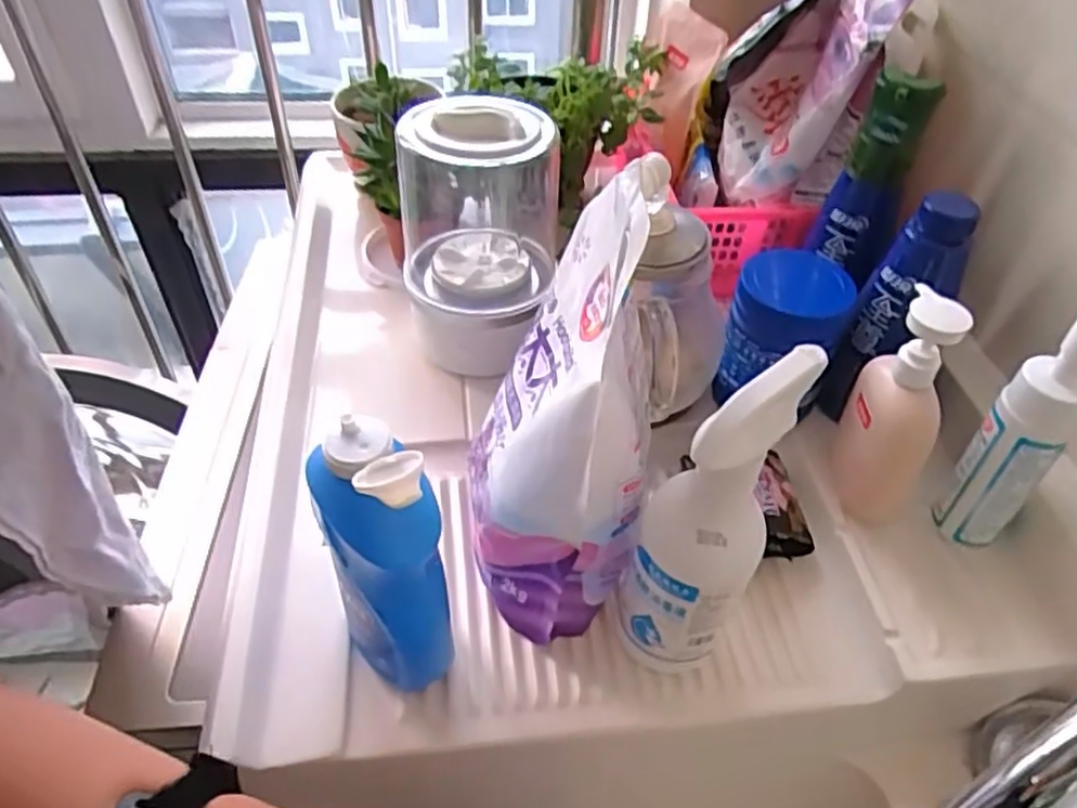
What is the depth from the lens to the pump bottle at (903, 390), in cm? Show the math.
Edges: (940, 294), (853, 518)
Real size across the view ≈ 16.9 cm
Size in pixels = √((940 − 853)² + (518 − 294)²) = 240 px
Focal length ≈ 770 px
Depth = focal length × real size ÷ size in pixels = 770 × 16.9 ÷ 240 = 54.2 cm
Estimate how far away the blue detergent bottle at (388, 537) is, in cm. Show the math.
Edges: (344, 414), (423, 690)
Real size across the view ≈ 15.6 cm
Size in pixels = √((423 − 344)² + (690 − 414)²) = 287 px
Depth = focal length × real size ÷ size in pixels = 770 × 15.6 ÷ 287 = 41.9 cm
